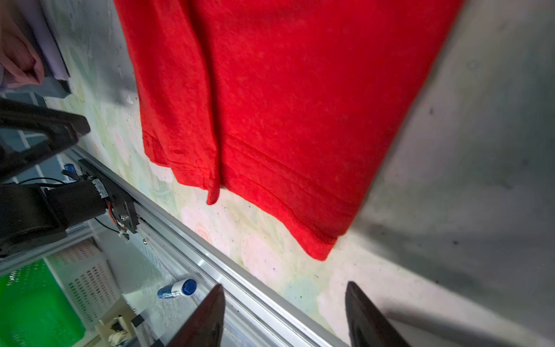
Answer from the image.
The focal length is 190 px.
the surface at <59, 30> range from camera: 25 centimetres
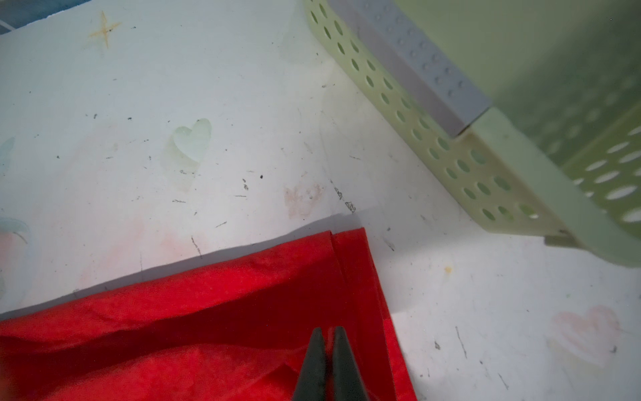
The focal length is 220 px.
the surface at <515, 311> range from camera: 14 centimetres
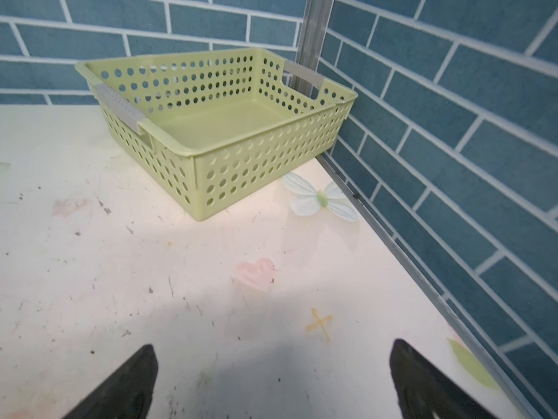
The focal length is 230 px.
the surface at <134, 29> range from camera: 34 centimetres
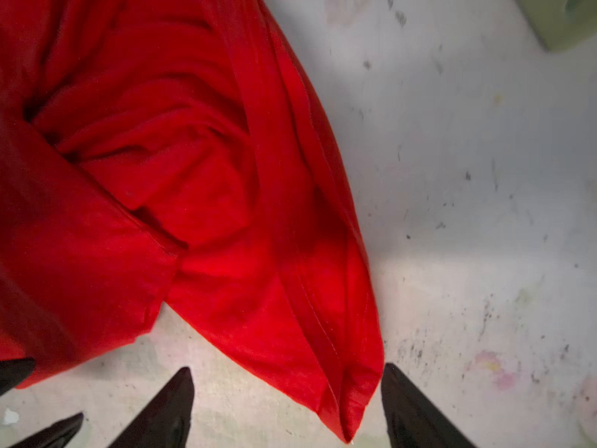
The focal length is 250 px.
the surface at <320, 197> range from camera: 16 centimetres
